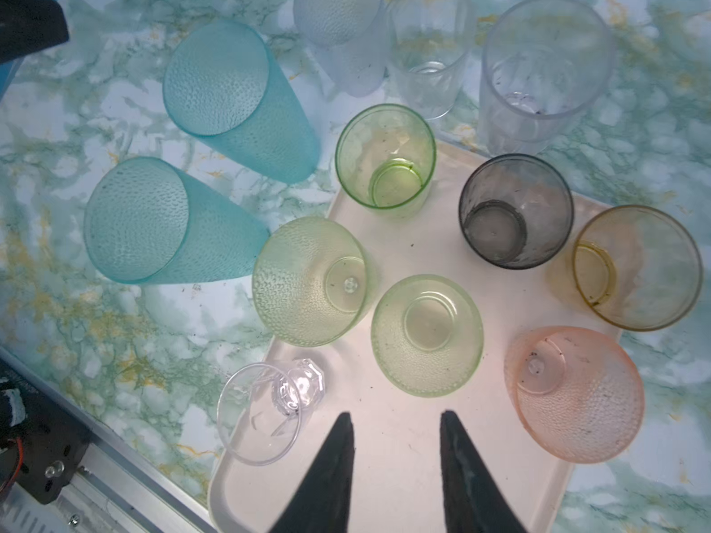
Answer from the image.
forward gap from the gripper tips along the approach axis to the teal dimpled tumbler at <166, 233> = 5 inches
alignment offset from the tool axis to the tray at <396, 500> = right: 0 inches; down: 8 inches
wrist-cam end effector alignment to the teal dimpled tumbler at <166, 233> = left: 6 inches; up: 0 inches
the tray z-depth = 10 inches
